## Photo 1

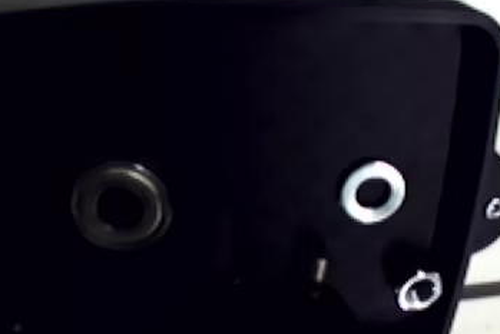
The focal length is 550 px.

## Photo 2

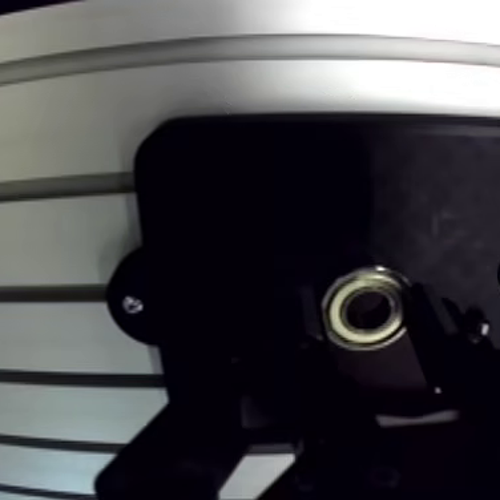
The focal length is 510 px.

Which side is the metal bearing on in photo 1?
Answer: Left
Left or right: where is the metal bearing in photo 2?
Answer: Right
